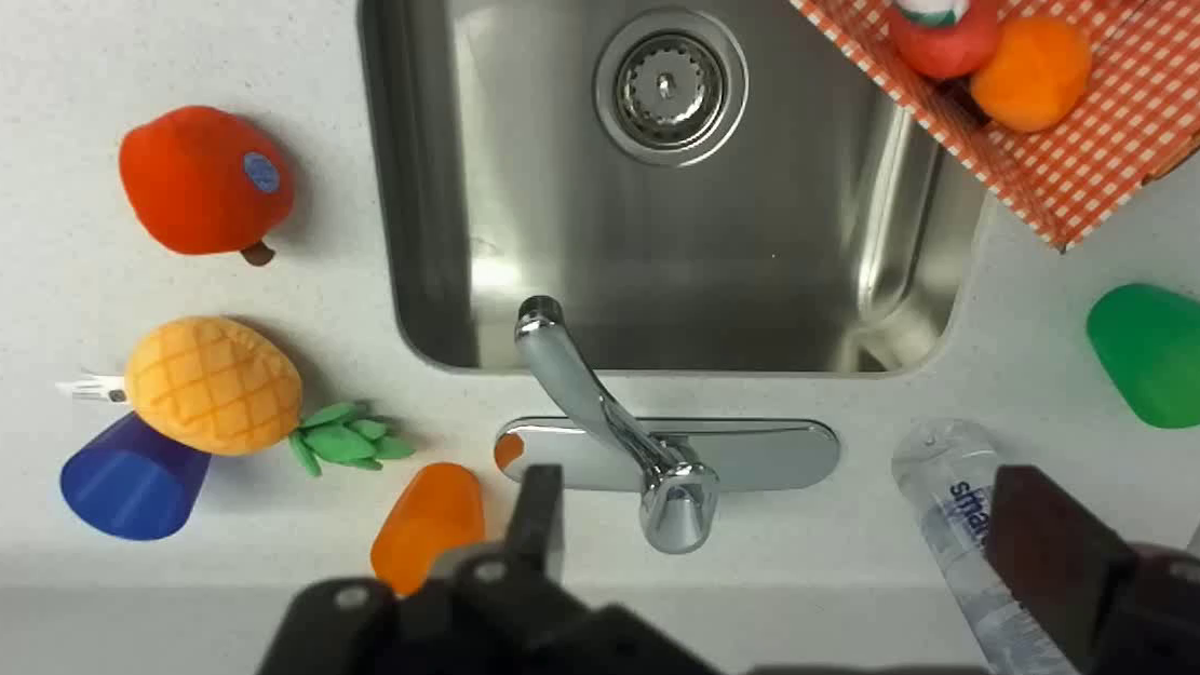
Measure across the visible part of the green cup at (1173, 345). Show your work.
True span ≈ 8.2 cm
Edge pixels: (1140, 420), (1195, 298)
Span in the image = √((1195 - 1140)² + (420 - 298)²) = 134 px
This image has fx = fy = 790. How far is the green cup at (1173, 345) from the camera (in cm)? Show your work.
Depth = focal length · true span / span in the image = 790 · 8.2 / 134 = 48.3 cm
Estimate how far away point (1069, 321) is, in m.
0.548
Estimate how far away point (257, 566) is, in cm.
65.0
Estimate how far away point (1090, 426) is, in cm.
59.8
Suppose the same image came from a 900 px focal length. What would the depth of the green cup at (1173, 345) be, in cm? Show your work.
Depth = focal length · true span / span in the image = 900 · 8.2 / 134 = 55.1 cm
